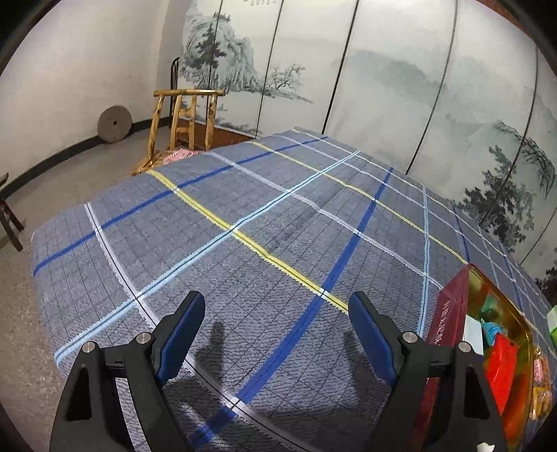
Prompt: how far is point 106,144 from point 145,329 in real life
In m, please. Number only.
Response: 2.911

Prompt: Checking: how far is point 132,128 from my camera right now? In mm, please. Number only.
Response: 2084

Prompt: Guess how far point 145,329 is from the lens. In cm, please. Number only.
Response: 11.9

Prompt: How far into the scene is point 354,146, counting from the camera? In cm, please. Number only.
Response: 101.0

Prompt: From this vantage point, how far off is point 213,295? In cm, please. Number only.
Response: 15.3

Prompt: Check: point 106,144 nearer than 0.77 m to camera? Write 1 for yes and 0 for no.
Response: 0

